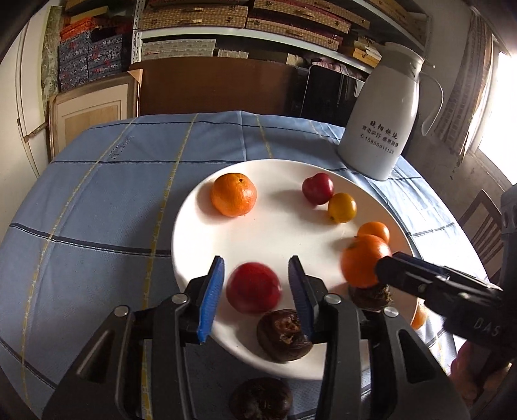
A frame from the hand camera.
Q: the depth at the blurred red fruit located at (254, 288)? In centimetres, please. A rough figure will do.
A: It's roughly 12 cm from the lens.
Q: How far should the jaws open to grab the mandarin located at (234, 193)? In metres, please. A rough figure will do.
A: Maybe 0.05 m.
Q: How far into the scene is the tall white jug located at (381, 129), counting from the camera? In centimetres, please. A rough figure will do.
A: Close to 30 cm.
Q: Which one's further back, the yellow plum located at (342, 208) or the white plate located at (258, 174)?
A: The more distant is the white plate.
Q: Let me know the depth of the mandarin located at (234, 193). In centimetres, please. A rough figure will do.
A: I'd estimate 18 cm.
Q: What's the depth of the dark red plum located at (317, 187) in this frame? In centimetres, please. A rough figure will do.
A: It's roughly 23 cm from the lens.
